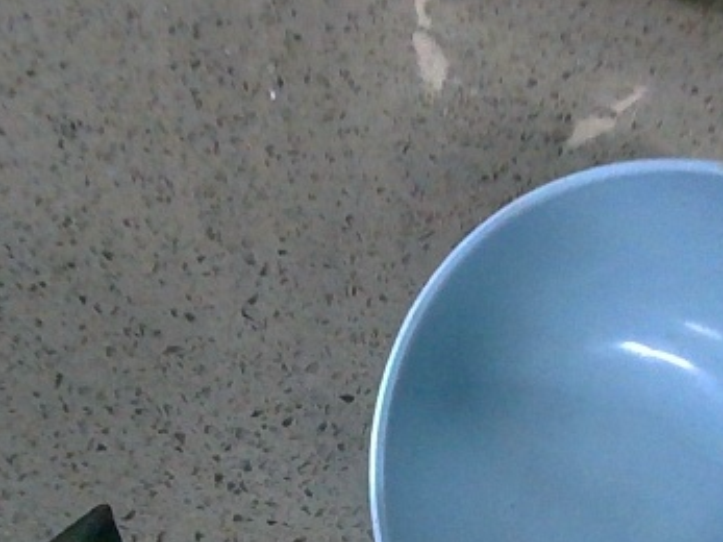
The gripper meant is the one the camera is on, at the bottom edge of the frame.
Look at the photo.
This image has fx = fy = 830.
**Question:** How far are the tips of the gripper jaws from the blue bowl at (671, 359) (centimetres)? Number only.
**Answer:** 13.0

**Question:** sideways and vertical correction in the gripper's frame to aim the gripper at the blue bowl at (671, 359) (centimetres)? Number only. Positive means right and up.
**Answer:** 6.5, -3.6

